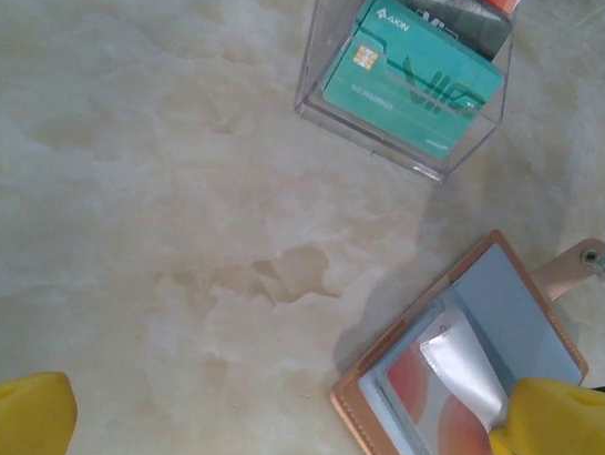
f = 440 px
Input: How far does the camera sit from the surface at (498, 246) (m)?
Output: 0.271
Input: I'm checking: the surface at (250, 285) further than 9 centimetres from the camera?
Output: Yes.
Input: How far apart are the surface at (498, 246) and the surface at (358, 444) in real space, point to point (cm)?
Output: 15.1
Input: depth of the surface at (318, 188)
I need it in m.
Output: 0.227
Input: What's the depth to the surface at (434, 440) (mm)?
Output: 195
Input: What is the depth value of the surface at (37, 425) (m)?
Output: 0.079
